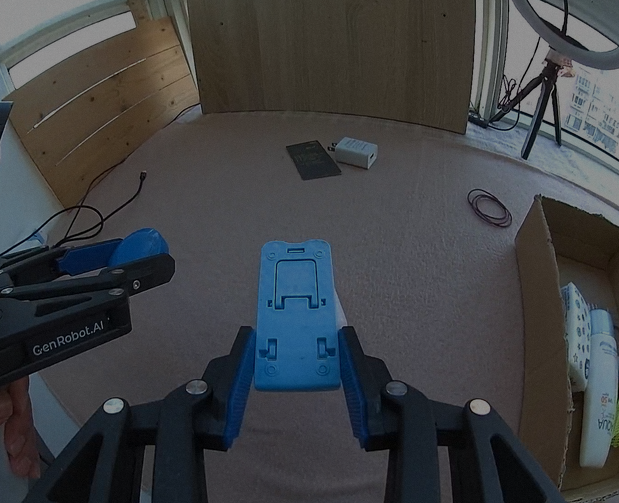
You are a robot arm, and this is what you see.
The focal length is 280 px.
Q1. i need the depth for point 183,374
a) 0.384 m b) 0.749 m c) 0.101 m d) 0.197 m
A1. d) 0.197 m

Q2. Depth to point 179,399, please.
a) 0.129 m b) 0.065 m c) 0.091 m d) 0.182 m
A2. b) 0.065 m

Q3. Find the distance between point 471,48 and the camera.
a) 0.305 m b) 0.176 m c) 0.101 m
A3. a) 0.305 m

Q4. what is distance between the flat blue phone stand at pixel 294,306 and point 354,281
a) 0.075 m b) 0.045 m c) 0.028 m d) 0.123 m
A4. d) 0.123 m

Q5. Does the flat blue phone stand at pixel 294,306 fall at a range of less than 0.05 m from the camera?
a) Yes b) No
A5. b) No

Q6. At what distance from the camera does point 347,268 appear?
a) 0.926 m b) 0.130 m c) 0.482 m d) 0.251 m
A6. d) 0.251 m

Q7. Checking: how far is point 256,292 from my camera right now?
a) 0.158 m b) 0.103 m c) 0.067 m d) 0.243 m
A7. d) 0.243 m

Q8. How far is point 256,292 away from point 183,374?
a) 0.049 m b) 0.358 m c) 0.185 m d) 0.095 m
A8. d) 0.095 m

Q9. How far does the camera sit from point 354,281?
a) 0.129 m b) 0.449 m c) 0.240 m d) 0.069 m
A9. c) 0.240 m

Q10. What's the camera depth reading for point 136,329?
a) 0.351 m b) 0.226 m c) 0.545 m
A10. b) 0.226 m

